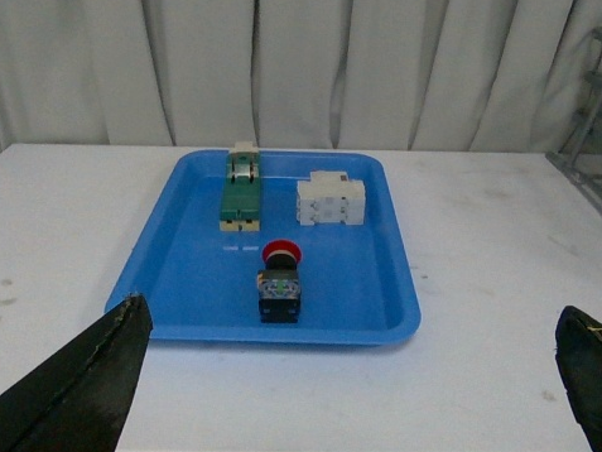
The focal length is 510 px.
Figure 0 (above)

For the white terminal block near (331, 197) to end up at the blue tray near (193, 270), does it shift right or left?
Left

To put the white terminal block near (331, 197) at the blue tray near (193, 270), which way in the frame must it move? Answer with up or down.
Down

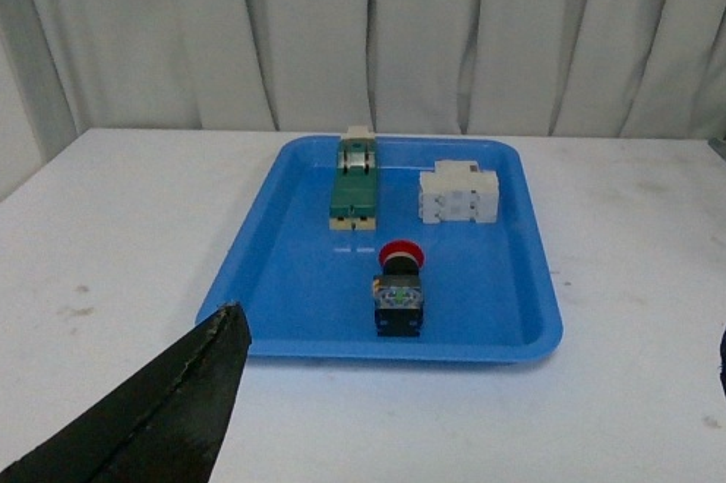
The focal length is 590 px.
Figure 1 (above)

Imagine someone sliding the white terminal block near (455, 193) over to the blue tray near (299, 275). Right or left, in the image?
Left

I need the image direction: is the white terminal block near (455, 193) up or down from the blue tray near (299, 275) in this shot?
Up

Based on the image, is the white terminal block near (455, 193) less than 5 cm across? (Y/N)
N

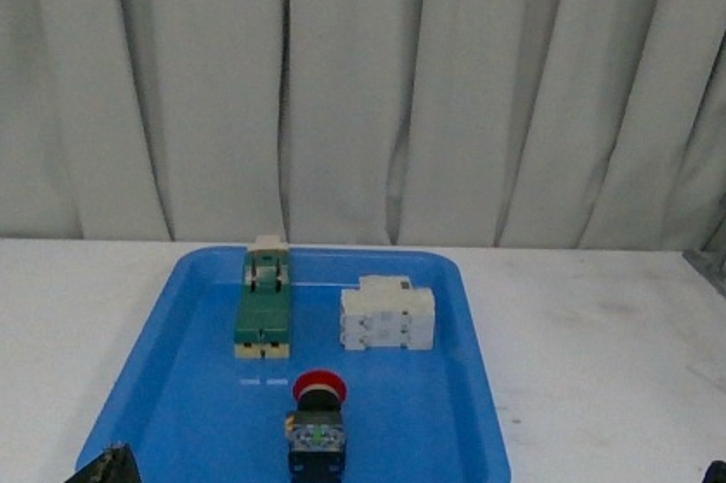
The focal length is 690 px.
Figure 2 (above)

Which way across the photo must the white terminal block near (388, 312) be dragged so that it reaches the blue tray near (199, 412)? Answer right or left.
Left

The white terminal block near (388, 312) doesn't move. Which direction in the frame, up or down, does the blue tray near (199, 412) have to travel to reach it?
Up

